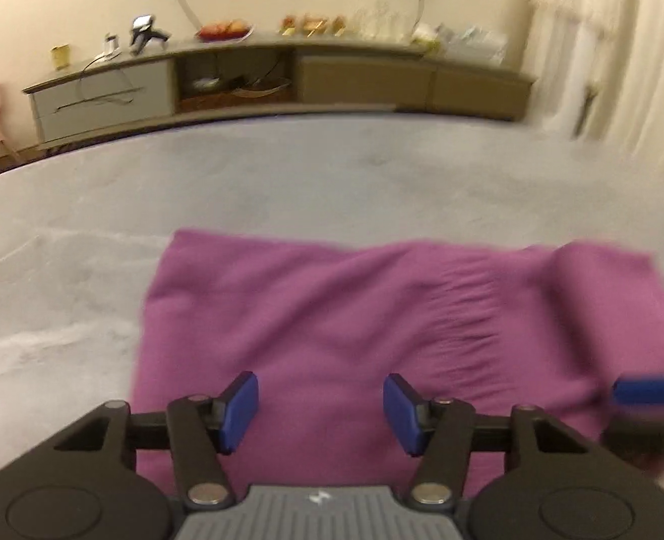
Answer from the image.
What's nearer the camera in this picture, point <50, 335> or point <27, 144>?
point <50, 335>

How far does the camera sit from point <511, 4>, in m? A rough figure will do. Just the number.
1.6

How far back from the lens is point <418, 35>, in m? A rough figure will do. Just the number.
1.6

